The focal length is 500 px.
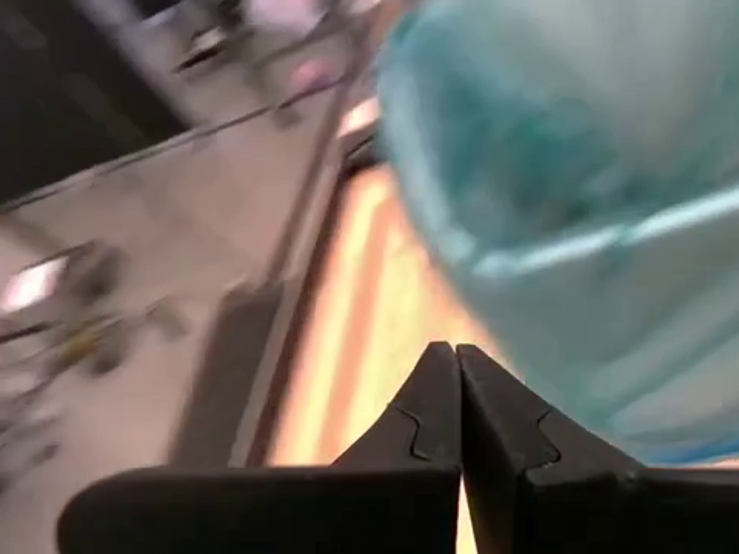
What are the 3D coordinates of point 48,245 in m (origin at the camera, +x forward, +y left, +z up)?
(3.138, 1.894, 0.186)

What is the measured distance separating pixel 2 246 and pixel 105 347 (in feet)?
4.634

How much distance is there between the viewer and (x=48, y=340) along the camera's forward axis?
2610 millimetres

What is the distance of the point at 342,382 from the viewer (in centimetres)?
50.8

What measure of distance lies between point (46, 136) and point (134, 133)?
0.560 m

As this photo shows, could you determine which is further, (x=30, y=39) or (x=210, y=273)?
(x=30, y=39)

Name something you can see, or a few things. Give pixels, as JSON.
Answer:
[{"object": "basket", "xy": [661, 293]}]

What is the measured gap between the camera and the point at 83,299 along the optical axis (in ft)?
8.982

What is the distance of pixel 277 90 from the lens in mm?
3104

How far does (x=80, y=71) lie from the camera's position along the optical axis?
322.7 cm

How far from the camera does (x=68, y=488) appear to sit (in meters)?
1.923

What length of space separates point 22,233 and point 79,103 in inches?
36.00

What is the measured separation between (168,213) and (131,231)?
283mm

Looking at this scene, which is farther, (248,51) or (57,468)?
(248,51)

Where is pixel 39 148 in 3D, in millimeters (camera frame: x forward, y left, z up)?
(3588, 2221, 869)

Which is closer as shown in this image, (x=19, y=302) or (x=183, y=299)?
(x=183, y=299)

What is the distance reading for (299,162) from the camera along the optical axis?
2.590 meters

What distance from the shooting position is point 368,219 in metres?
0.650
